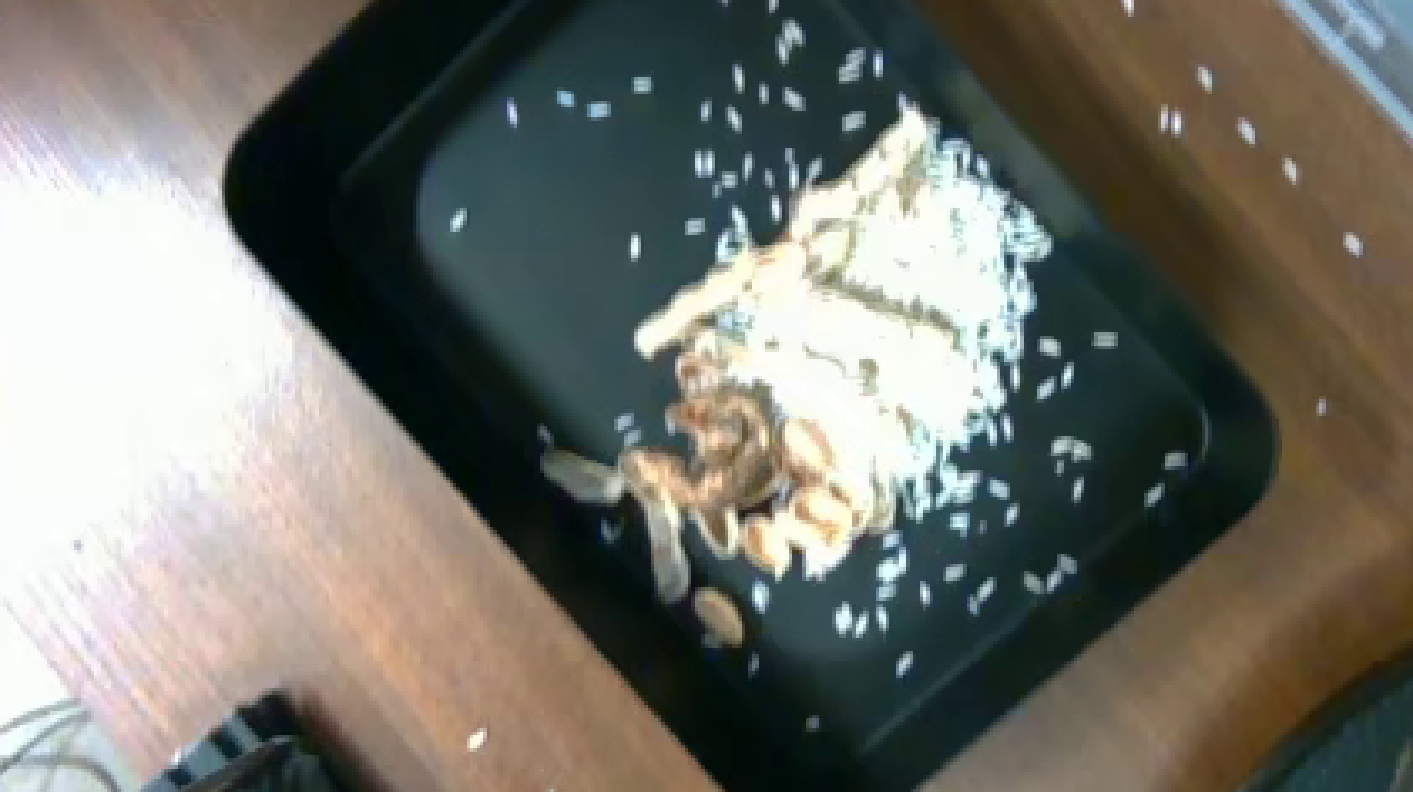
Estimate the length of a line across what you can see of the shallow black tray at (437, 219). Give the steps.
True span ≈ 19.2 cm
Edge pixels: (497, 529), (983, 92)
Apparent span = sqrt((983 - 497)^2 + (529 - 92)^2) = 654 px
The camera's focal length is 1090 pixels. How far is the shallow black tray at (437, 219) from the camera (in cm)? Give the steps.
Depth = focal length * true span / apparent span = 1090 * 19.2 / 654 = 32.0 cm
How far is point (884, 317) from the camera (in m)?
0.336
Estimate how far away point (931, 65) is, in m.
0.311
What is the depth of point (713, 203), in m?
0.340
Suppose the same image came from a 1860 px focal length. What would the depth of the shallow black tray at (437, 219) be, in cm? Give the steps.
Depth = focal length * true span / apparent span = 1860 * 19.2 / 654 = 54.6 cm
